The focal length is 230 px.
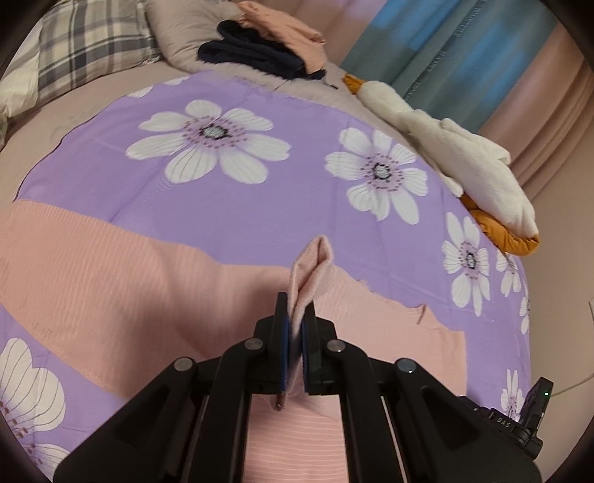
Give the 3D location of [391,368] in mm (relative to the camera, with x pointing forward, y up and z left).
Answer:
(68, -45, -34)

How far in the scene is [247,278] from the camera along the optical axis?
0.21 meters

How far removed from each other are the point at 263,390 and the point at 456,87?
1405mm

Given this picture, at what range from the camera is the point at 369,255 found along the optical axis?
30.7cm

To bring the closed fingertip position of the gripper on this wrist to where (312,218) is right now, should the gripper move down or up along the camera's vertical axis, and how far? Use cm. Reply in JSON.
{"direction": "up", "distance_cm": 6.7}

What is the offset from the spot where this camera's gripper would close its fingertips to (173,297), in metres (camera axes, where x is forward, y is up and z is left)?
(0.030, -0.010, 0.100)

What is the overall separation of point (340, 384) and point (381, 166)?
0.45 metres

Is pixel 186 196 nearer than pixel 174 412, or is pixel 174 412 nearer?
pixel 174 412

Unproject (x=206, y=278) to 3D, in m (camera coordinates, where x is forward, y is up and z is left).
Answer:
(0.178, -0.030, 0.076)

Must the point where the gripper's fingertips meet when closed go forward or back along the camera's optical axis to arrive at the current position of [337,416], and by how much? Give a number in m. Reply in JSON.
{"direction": "forward", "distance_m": 0.029}

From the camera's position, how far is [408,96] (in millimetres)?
916

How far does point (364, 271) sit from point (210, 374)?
24.8cm

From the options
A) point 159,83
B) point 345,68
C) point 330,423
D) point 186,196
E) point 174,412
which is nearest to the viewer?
point 174,412

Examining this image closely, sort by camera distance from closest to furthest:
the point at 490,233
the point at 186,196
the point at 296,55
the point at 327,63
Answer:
1. the point at 186,196
2. the point at 296,55
3. the point at 490,233
4. the point at 327,63

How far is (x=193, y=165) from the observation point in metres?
0.26

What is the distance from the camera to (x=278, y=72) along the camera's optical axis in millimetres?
423

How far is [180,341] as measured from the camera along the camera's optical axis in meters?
0.15

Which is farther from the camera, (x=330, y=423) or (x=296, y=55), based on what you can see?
(x=296, y=55)

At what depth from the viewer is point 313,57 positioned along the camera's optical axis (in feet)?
1.37

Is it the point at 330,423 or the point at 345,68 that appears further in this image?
the point at 345,68

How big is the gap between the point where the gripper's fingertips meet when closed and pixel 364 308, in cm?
14.1

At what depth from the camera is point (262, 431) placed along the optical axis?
0.425ft

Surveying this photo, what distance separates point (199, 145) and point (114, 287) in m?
0.23

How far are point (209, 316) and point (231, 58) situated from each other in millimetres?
558

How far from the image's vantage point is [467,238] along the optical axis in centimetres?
44.2

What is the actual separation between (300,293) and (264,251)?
0.13 metres

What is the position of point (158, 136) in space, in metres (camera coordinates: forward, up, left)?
(0.256, 0.151, 0.199)
